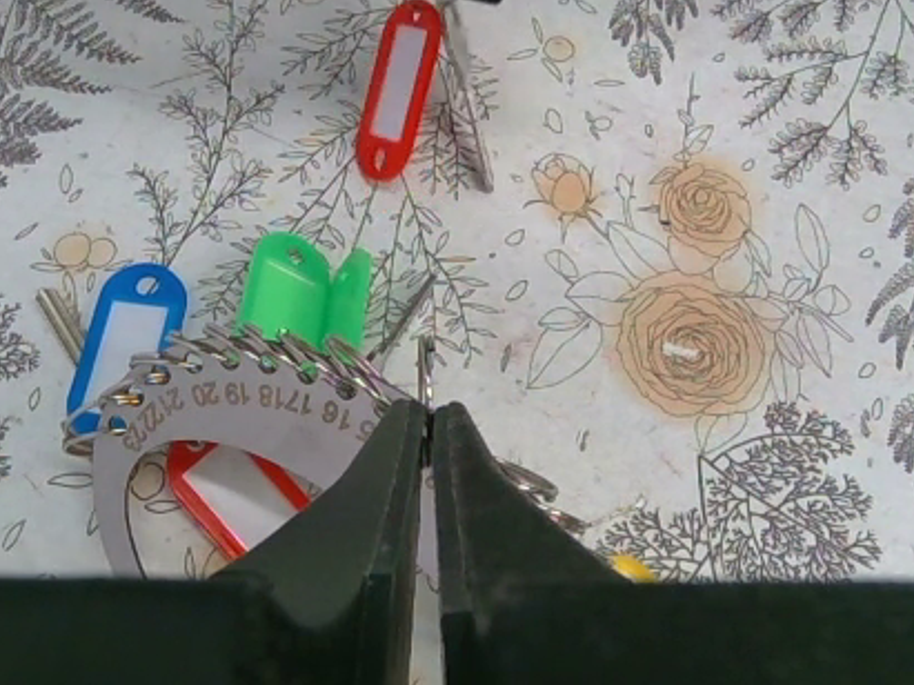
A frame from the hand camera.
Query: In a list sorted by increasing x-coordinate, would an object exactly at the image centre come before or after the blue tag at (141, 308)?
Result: after
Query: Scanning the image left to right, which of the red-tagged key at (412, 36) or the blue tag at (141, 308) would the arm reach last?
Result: the red-tagged key
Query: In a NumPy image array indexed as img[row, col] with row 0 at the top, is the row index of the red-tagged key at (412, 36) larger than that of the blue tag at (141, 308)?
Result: no
